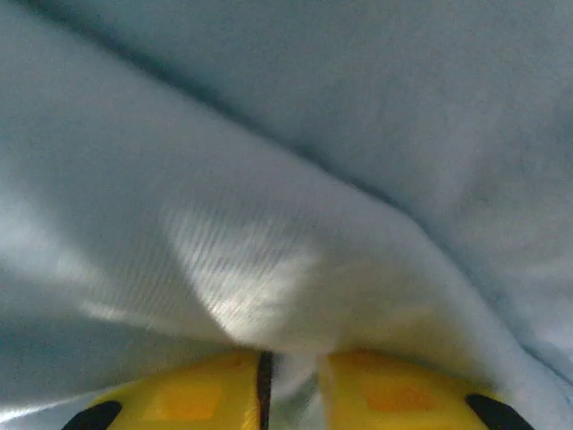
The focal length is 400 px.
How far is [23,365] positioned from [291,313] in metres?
0.053

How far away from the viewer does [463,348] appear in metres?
0.072

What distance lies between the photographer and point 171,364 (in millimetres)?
76

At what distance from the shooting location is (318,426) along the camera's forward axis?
8.9 centimetres

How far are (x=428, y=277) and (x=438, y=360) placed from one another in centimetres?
1.9

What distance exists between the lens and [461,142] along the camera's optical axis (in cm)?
6.0

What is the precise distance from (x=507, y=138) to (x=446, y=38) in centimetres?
1.9

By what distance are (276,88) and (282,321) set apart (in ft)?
0.128

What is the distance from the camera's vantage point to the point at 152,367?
3.10 inches

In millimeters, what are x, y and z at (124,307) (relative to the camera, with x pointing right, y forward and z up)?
(-27, 67, -16)

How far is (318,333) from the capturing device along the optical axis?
73 millimetres

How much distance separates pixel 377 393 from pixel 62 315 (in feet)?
0.187

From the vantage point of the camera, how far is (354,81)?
55 millimetres

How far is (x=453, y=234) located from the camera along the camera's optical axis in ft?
0.230

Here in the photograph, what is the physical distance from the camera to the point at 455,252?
7.2cm

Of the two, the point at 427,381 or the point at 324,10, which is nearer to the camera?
the point at 324,10

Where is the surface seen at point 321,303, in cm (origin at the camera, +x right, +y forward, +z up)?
(0.6, 6.9, -1.5)

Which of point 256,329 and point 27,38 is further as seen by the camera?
point 256,329

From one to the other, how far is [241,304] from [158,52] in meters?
0.041

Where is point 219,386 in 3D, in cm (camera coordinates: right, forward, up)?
(-1.2, 7.0, -3.0)
